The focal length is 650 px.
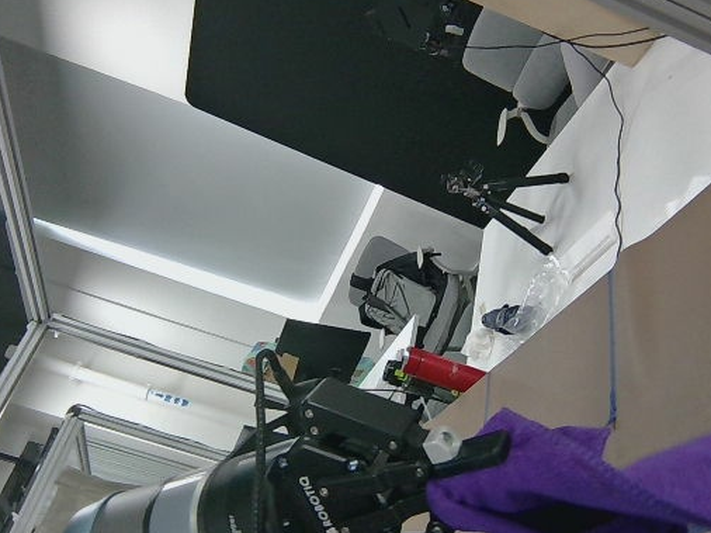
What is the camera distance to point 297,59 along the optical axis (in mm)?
3012

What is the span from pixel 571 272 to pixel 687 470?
42.99 inches

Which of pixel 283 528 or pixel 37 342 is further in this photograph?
pixel 37 342

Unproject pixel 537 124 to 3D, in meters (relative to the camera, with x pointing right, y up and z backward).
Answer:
(0.769, 0.600, -2.730)

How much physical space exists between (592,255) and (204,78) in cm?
248.7

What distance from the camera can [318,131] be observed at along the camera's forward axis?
3.305 meters

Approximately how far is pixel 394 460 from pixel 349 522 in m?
0.043

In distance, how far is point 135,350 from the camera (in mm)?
1518

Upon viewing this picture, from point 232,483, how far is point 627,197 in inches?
41.63

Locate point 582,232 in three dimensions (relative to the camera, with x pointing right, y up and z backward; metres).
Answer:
(0.470, 0.070, -1.333)

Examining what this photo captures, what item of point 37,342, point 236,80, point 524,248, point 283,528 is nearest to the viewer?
point 283,528

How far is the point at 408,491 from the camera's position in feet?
0.922

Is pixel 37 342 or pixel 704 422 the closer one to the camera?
pixel 704 422

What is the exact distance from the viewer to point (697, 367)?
0.705 meters

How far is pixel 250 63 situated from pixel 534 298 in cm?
221.2

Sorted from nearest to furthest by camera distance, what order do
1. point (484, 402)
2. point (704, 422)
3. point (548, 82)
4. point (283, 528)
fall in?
point (283, 528) → point (704, 422) → point (484, 402) → point (548, 82)

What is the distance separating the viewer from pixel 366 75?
9.809ft

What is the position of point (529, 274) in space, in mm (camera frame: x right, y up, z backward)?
(412, -20, -1530)

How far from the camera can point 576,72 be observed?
65.05 inches

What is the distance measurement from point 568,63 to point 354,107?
1579 millimetres

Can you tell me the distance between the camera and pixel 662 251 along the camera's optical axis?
33.25 inches

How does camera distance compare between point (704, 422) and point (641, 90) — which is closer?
point (704, 422)

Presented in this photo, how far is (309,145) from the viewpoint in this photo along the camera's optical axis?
11.134 feet
